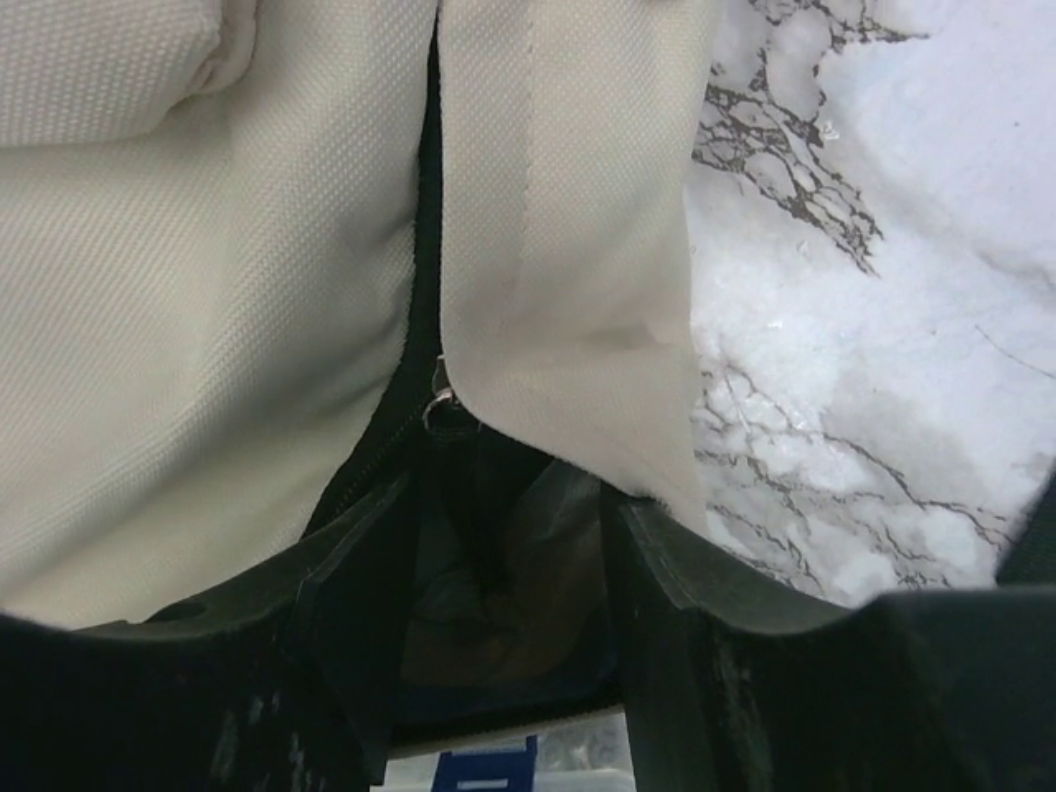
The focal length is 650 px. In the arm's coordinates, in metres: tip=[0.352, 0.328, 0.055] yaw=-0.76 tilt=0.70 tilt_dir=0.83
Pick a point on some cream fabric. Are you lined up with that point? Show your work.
Cream fabric: pixel (207, 268)
Where the gripper would land if it went straight down: (510, 474)
Gap right in the image ≈ -0.048 m
Gap up in the image ≈ 0.049 m
Image right, in the arm's axes = (cos(yaw), sin(yaw)) = (cos(-0.76), sin(-0.76)) = (0.725, -0.689)
Image up, in the arm's axes = (-sin(yaw), cos(yaw)) = (0.689, 0.725)
Move = gap right × image right + gap up × image up = -0.048 × (0.725, -0.689) + 0.049 × (0.689, 0.725) = (-0.001, 0.069) m
Target = tip + move = (0.352, 0.328) + (-0.001, 0.069) = (0.351, 0.397) m
Distance to move = √((-0.001)² + 0.069²) = 0.069 m
Lined up (within 0.02 m)? 0.069 ≥ 0.02, so no
